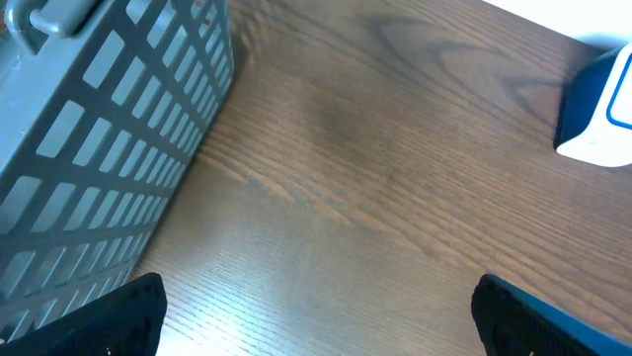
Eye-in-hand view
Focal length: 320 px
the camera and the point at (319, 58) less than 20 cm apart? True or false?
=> false
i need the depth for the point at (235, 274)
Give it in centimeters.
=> 36.1 cm
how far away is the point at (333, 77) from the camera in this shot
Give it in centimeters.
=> 40.6 cm
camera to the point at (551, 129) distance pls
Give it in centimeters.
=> 41.6 cm
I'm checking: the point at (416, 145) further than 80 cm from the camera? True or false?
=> false
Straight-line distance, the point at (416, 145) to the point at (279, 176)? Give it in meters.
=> 0.173 m
